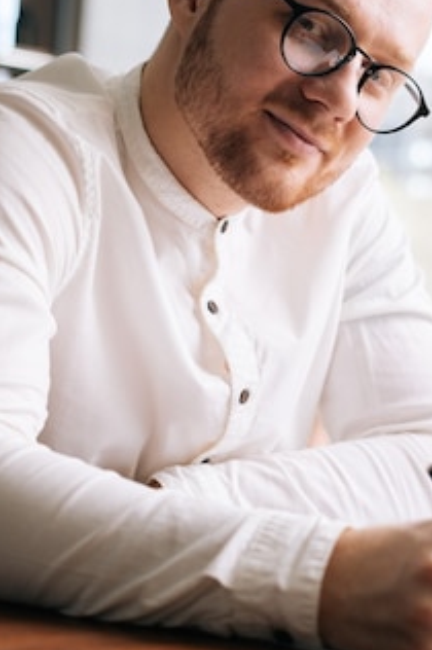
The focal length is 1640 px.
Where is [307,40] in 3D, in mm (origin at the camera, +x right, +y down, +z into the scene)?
(86, -269, 1562)

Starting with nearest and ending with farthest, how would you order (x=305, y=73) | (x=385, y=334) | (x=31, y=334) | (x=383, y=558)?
(x=383, y=558), (x=31, y=334), (x=305, y=73), (x=385, y=334)

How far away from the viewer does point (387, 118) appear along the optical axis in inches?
68.2

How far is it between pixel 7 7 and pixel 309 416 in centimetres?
538

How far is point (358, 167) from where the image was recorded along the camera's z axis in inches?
75.0

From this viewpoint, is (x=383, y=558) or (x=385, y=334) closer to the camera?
(x=383, y=558)

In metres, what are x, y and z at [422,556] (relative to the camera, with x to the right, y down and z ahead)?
(0.13, 0.15, 1.03)

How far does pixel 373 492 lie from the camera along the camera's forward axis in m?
1.55

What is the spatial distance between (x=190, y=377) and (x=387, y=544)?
570 millimetres

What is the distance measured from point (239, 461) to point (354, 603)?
0.47 metres

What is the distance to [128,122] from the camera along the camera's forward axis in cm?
165

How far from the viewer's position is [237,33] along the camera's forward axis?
1.61m

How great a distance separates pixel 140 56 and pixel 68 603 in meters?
5.47

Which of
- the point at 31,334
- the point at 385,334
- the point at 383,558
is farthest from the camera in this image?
the point at 385,334

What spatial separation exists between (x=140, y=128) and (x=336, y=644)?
73 cm

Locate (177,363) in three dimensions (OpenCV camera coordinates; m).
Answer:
(-0.04, 0.04, 1.59)

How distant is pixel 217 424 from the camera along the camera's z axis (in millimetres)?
1643

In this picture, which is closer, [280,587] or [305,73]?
[280,587]

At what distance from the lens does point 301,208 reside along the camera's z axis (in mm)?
1831

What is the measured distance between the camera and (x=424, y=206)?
6.16m

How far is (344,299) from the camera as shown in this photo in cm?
190

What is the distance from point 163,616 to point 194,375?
1.73 feet
